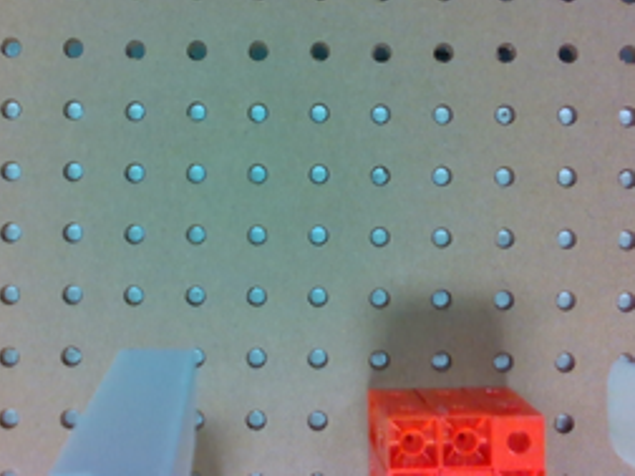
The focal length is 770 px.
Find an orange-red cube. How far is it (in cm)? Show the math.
Position in the image: (454, 436)
Edges: (371, 431), (545, 431)
Apparent span = 545 − 371 = 174 px
Real span ≈ 6.3 cm
Distance = focal length × real span / apparent span = 770 × 6.3 / 174 = 27.9 cm
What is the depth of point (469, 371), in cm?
32.0
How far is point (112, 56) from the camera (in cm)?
31.9
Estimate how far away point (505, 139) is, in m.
0.320
